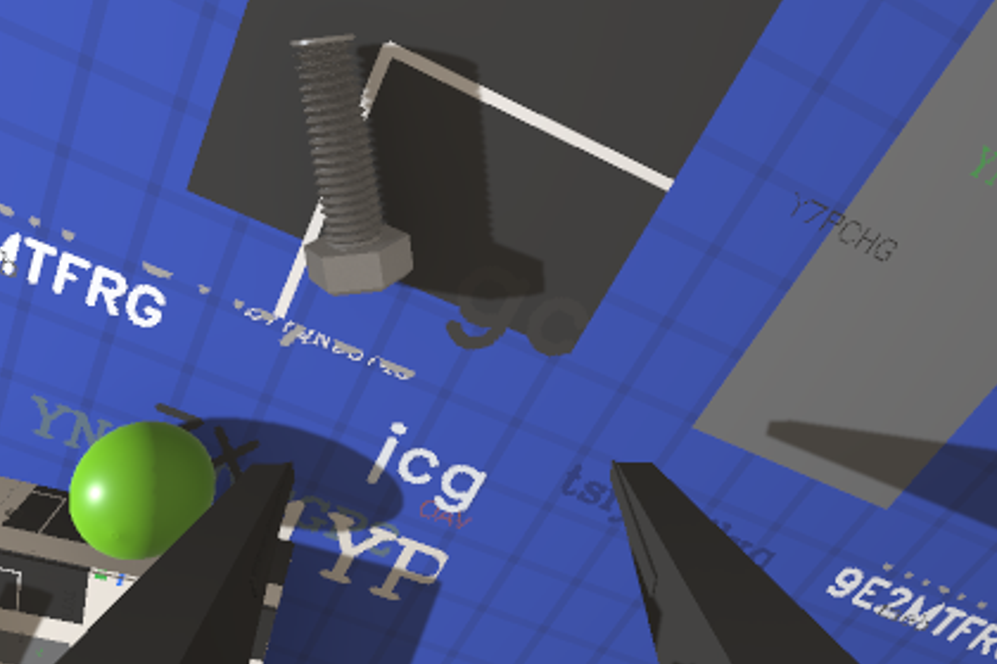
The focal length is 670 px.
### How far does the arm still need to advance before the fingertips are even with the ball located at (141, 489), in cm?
3.7

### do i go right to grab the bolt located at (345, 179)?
nope

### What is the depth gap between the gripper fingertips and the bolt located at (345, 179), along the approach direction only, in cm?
5.6

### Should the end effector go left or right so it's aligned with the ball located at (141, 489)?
left

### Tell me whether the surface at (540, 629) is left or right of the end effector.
right

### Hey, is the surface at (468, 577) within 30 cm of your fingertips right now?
yep

